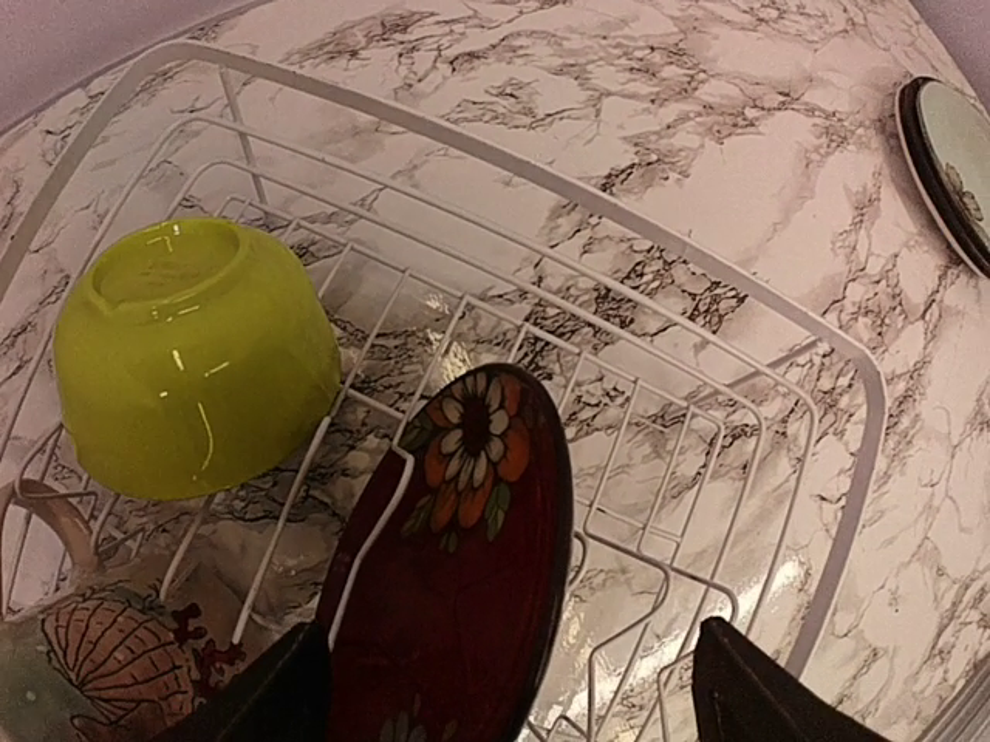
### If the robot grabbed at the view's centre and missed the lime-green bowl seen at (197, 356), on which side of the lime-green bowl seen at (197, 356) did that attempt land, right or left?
right

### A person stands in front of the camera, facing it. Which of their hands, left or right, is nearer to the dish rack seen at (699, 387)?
left

